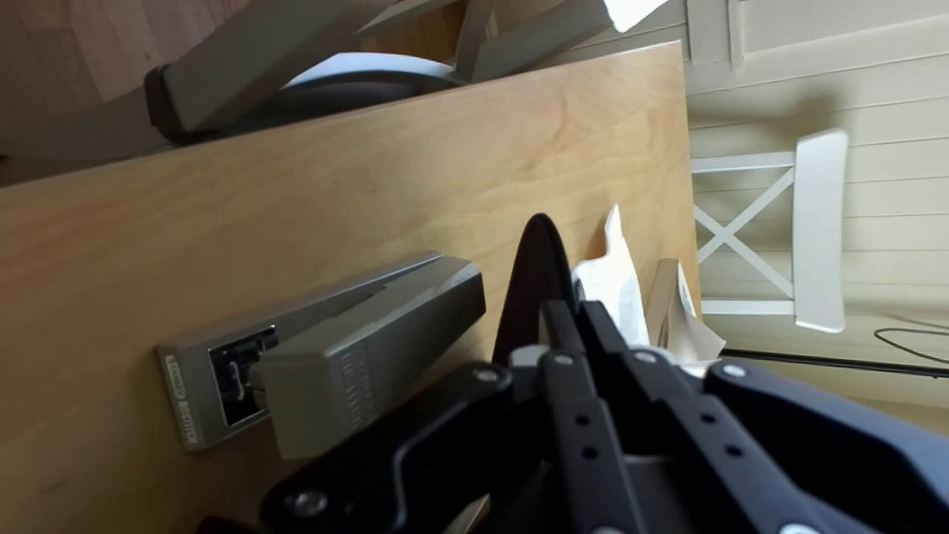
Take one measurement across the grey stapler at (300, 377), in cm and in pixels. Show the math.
True size ≈ 12.6 cm
Opposite edges: (177, 420), (480, 315)
Size in pixels = sqrt((480 - 177)^2 + (420 - 315)^2) = 321 px
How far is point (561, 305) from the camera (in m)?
0.162
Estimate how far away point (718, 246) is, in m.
1.335
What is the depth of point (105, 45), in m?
0.877
